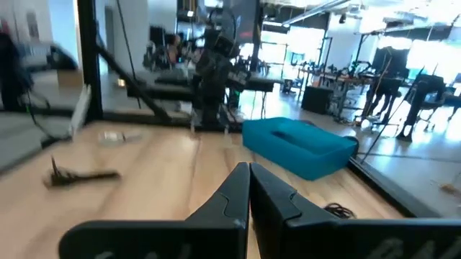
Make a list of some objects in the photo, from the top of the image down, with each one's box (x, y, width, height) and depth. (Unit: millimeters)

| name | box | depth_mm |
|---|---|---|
| black office chair | [282, 60, 26, 40] | 4734 |
| black office chair | [406, 75, 45, 55] | 3560 |
| blue plastic bin | [243, 117, 113, 64] | 498 |
| clear plastic object | [99, 131, 44, 15] | 596 |
| black tool | [44, 157, 77, 31] | 402 |

